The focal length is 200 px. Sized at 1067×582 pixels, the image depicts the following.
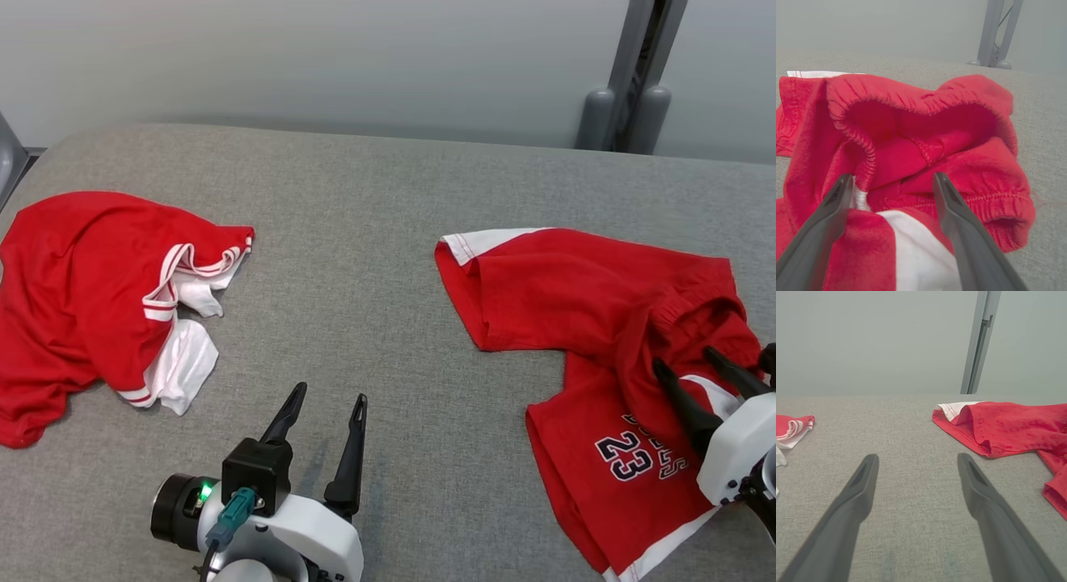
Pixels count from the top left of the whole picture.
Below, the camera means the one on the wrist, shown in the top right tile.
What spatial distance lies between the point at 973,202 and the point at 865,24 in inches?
23.65

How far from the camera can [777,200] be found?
0.122 meters

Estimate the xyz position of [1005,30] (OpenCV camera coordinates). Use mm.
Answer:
(198, -275, 505)

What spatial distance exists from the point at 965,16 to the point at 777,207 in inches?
21.37

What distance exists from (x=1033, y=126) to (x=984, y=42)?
399 millimetres

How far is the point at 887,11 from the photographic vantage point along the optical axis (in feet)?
1.672

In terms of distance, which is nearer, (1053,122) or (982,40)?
(1053,122)

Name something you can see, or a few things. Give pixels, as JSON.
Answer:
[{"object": "bunched elastic waistband", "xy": [914, 121]}]

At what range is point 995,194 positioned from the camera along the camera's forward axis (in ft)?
0.365

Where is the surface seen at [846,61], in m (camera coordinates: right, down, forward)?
(-0.128, -0.144, 0.327)

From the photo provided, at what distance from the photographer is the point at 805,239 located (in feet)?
0.198

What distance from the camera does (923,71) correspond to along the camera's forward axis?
0.983 feet

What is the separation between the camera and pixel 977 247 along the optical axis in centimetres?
6.8

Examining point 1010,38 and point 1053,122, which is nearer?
point 1053,122

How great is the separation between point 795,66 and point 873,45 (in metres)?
0.330

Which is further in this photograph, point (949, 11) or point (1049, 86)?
point (949, 11)

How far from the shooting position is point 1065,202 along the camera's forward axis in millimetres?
155

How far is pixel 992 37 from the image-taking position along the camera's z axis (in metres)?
0.520
